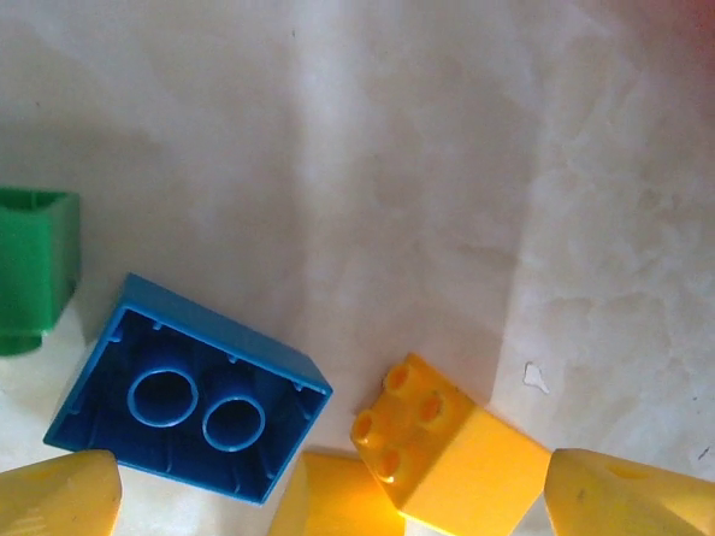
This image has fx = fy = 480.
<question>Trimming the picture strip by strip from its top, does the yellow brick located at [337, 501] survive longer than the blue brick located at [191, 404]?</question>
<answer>yes</answer>
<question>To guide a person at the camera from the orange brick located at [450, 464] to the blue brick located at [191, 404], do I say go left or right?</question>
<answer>left</answer>
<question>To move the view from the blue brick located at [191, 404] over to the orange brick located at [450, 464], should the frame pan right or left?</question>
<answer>right</answer>
